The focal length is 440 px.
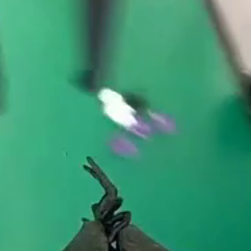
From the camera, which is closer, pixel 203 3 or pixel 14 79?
pixel 14 79

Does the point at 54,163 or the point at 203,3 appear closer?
the point at 54,163

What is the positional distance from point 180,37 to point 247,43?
58.71 inches

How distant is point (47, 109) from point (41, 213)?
10.0 cm

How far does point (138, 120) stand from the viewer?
1.397ft

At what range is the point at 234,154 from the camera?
0.454 metres

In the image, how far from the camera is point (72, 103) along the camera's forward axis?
408mm

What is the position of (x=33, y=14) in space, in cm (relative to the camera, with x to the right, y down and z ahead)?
(-9.5, -11.2, 44.5)

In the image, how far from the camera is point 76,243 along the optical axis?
0.090 m

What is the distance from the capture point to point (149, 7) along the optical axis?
1.692 ft

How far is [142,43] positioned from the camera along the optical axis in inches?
18.99

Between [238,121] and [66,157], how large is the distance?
19.8 cm

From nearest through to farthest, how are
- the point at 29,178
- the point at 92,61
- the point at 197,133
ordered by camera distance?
the point at 92,61, the point at 29,178, the point at 197,133

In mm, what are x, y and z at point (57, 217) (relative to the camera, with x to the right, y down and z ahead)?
(-56, 75, 346)

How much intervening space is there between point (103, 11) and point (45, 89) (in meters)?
0.302

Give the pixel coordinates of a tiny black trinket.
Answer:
[105, 200]

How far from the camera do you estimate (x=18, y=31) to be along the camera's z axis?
0.427m

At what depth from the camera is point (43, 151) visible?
1.219 ft
